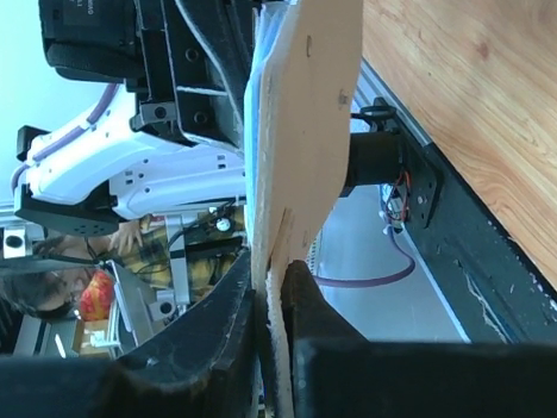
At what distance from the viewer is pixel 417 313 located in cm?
60.7

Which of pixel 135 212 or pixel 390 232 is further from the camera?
pixel 390 232

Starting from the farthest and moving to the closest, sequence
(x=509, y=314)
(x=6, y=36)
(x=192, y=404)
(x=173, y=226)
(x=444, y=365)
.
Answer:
(x=173, y=226)
(x=6, y=36)
(x=509, y=314)
(x=192, y=404)
(x=444, y=365)

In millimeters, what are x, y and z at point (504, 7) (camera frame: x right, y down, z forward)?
(177, -158, 390)

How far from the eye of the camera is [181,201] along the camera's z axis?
22.52 inches

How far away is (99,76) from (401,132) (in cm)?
36.9

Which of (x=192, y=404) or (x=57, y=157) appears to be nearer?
(x=192, y=404)

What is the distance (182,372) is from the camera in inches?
2.77

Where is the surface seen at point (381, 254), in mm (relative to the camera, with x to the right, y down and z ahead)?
(145, 63, 710)

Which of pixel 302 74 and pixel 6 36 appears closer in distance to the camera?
pixel 302 74

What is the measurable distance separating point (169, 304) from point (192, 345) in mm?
979

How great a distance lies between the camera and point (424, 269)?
0.567m

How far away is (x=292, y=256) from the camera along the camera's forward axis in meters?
0.138

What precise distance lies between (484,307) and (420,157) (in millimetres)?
176

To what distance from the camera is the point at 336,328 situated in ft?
0.298

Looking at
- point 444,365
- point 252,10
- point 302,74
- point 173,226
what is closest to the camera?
point 444,365

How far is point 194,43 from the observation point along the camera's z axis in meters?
0.240

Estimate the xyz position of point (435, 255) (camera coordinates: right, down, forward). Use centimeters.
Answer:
(16.7, 4.9, 53.9)

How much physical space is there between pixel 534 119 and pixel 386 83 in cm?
30.4

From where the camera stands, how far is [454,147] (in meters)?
0.490

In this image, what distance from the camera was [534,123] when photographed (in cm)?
36.5

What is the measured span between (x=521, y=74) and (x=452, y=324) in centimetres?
26.0

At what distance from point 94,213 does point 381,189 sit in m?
0.359
